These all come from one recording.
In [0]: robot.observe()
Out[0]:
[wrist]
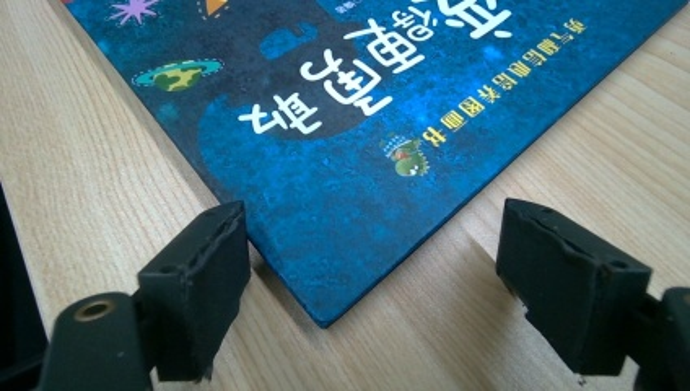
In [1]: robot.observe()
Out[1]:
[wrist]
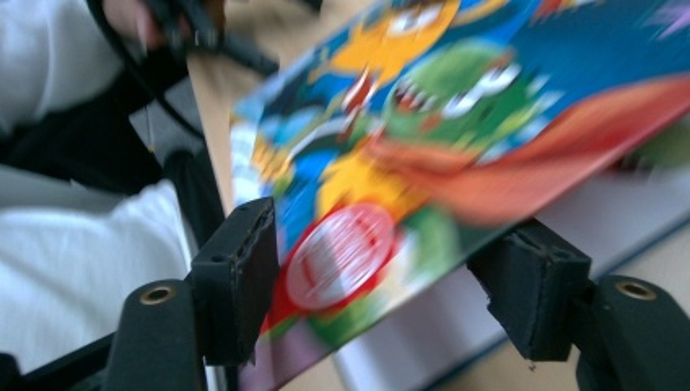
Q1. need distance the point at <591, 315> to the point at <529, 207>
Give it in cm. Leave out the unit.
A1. 2.5

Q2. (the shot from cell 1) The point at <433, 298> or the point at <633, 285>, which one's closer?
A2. point at <633, 285>

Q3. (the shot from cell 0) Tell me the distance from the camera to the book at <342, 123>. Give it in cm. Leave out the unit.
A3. 10.8

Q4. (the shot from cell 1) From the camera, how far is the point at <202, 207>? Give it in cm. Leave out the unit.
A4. 32.5

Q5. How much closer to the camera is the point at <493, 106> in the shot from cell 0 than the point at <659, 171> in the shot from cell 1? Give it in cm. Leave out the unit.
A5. 2.6

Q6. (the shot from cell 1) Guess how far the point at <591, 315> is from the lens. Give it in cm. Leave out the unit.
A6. 6.3

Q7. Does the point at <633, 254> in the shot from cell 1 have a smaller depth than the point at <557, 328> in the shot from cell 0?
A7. nope

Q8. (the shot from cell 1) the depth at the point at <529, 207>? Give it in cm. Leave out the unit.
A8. 7.9

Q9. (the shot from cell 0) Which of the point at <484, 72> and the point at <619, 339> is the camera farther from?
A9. point at <484, 72>

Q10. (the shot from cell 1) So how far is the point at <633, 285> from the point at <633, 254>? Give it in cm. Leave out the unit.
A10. 8.3

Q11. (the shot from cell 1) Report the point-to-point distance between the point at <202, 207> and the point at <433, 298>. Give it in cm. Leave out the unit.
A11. 24.4

